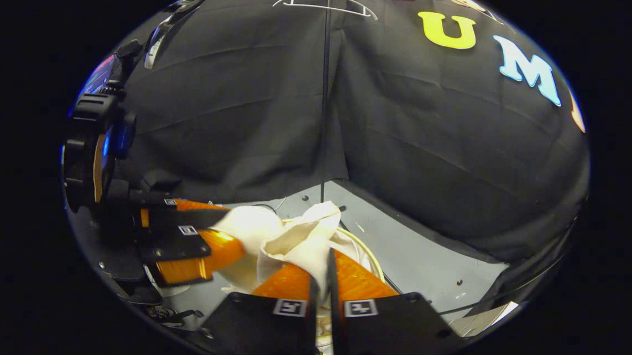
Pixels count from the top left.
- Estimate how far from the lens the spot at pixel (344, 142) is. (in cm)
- Approx. 85.2 cm
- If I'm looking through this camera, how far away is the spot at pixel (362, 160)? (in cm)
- Approx. 84.1 cm
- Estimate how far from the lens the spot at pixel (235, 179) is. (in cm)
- Approx. 95.8 cm
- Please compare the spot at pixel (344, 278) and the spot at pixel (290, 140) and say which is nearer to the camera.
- The spot at pixel (344, 278)
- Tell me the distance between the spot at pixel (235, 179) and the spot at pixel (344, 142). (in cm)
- Approx. 65.5 cm
